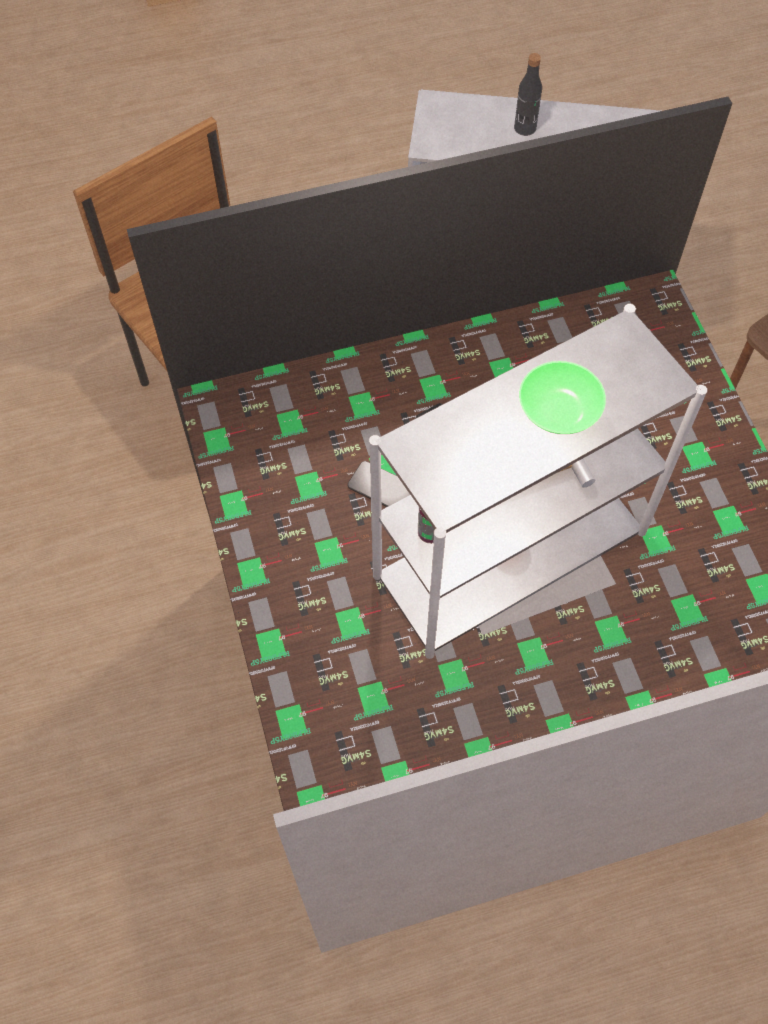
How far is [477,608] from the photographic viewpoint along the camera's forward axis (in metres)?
2.29

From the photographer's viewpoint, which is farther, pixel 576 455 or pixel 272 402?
pixel 272 402

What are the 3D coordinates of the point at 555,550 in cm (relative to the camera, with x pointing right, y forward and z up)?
(34.2, 234.9, -7.7)

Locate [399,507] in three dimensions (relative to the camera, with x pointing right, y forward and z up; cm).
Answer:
(2.8, 211.2, 0.8)

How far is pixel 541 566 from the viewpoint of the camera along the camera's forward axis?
2.33 meters

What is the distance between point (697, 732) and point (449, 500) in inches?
23.54

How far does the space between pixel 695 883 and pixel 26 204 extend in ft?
9.96

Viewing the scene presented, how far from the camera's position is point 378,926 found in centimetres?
280.1

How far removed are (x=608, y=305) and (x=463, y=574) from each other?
2.992 feet

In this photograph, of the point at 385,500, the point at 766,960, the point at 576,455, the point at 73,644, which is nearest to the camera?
the point at 576,455

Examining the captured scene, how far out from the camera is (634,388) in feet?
6.34

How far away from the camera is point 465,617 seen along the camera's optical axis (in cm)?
228.1

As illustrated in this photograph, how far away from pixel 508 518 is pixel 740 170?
2559 mm

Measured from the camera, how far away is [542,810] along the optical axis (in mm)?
2177

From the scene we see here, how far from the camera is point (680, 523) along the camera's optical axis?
94.24 inches

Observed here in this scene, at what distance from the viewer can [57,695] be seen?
321.7 cm

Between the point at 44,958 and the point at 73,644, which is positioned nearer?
the point at 44,958

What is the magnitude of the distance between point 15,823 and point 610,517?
1758mm

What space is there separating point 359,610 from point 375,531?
0.732ft

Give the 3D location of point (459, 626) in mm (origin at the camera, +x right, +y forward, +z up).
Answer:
(146, 2273, -221)

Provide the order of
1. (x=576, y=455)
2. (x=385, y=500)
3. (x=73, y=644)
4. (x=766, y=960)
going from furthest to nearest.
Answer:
(x=73, y=644) > (x=766, y=960) > (x=385, y=500) > (x=576, y=455)

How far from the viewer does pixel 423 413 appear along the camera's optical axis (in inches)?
98.83
